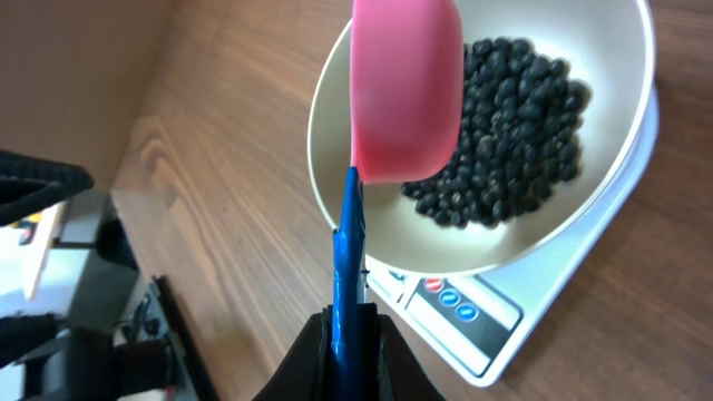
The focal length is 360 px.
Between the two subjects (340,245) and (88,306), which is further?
(88,306)

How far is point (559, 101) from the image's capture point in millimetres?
187

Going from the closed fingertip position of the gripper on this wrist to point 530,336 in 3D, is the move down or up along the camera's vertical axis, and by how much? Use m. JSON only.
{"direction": "down", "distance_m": 0.050}

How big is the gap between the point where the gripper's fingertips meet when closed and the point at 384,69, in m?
0.077

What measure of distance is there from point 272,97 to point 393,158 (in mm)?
362

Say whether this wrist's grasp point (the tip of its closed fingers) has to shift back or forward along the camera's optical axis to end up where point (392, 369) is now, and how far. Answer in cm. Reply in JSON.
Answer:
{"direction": "back", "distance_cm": 3.0}

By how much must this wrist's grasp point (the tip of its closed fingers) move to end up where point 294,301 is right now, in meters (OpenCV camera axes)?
(-0.059, 0.068, 0.271)

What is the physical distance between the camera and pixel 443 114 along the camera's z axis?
0.380 ft

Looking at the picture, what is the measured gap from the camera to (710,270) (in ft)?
0.572

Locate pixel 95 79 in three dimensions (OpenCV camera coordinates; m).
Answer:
(-0.522, -0.244, 0.724)

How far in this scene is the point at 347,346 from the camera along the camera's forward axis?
0.246 ft

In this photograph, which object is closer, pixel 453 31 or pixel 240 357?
pixel 453 31

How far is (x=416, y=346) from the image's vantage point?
27.0cm

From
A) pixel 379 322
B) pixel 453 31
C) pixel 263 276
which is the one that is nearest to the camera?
pixel 379 322

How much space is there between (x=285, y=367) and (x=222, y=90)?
1.771 feet

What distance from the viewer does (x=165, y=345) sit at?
1.573 ft

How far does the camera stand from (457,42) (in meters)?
0.116

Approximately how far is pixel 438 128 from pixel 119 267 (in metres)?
2.940

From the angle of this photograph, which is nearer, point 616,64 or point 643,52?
point 643,52

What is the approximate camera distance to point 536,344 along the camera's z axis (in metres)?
0.218

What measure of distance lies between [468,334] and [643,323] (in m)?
0.091

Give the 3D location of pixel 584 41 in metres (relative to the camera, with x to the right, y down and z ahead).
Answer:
(0.113, -0.077, 0.174)

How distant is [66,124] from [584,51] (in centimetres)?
90.3

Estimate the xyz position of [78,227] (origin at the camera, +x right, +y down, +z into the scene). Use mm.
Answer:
(-1655, 168, 2158)

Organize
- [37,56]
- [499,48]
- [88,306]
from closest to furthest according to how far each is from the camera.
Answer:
1. [499,48]
2. [37,56]
3. [88,306]

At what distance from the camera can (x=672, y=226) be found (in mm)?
185

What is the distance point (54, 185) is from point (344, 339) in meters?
0.231
